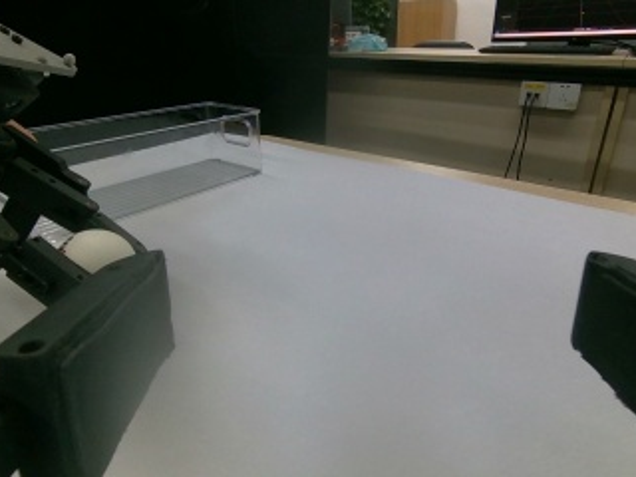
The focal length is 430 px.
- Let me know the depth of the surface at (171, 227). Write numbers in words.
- Fifteen inches.
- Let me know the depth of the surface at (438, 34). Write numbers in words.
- Eighty-three inches.
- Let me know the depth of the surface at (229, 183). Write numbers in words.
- Nineteen inches.
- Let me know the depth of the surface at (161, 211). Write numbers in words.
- Sixteen inches.
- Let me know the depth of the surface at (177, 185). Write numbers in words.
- Seventeen inches.
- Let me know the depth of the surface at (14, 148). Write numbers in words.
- Nine inches.
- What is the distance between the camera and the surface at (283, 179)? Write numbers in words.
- Nineteen inches.
